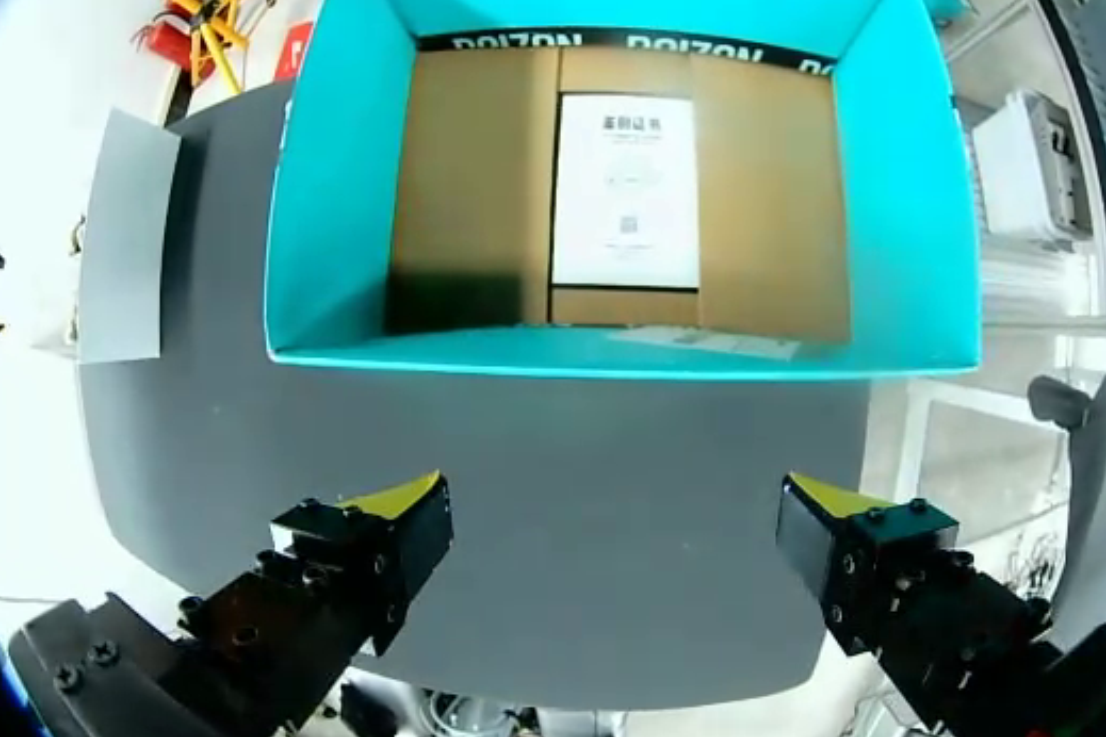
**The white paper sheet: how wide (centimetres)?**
About 11.2 cm

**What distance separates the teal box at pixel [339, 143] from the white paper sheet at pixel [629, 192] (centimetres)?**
About 22.3 cm

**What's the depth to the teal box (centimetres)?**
About 24.4 cm

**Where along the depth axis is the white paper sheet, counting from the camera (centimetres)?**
About 34.7 cm

